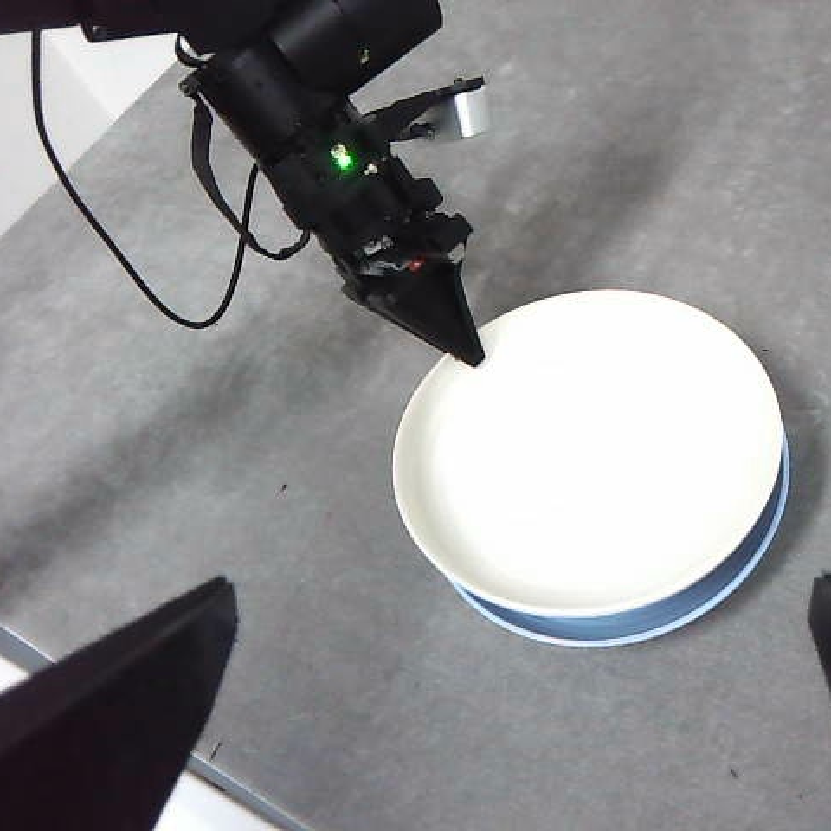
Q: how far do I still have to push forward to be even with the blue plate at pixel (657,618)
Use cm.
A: about 20.6 cm
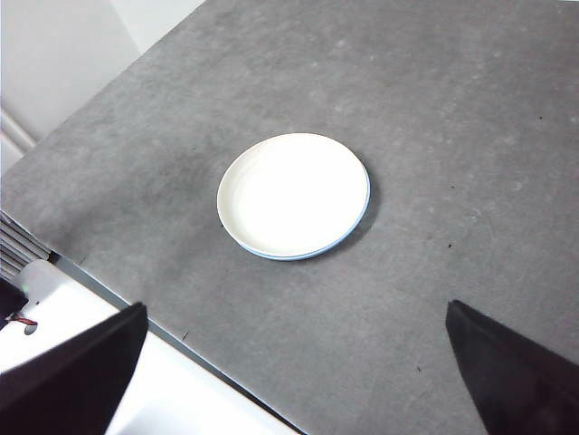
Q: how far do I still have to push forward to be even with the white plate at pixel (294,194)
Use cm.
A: about 42.9 cm
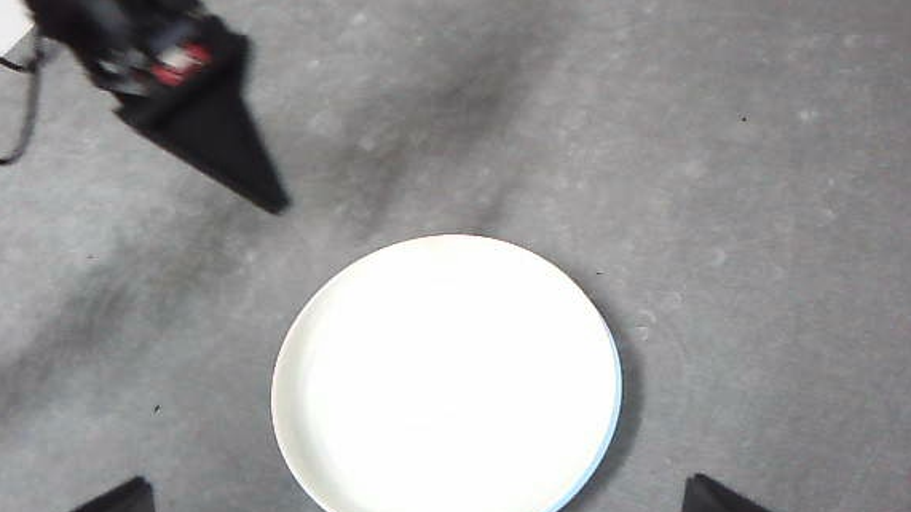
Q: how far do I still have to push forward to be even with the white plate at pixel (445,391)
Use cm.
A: about 29.6 cm
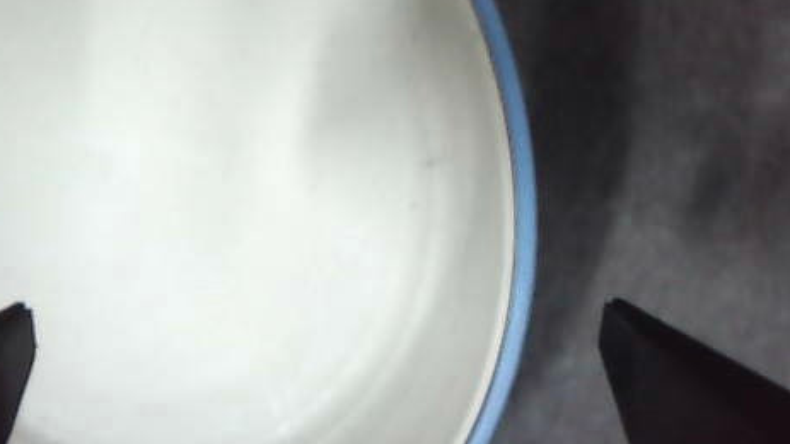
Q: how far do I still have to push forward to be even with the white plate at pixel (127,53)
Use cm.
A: about 7.7 cm
